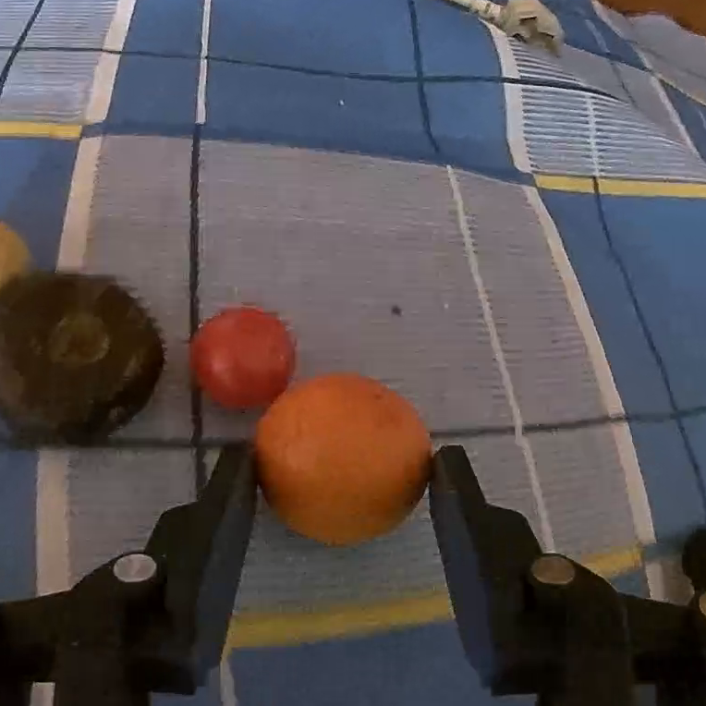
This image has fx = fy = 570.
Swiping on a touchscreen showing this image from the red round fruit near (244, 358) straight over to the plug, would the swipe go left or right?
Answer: right
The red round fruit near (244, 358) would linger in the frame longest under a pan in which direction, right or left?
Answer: left
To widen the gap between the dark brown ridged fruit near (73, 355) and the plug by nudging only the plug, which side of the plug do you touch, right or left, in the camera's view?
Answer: left
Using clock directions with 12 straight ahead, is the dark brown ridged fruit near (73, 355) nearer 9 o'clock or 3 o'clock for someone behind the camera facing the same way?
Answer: 9 o'clock
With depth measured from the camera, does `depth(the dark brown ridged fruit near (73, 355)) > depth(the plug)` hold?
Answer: no
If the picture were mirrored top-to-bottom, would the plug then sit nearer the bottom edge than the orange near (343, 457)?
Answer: yes
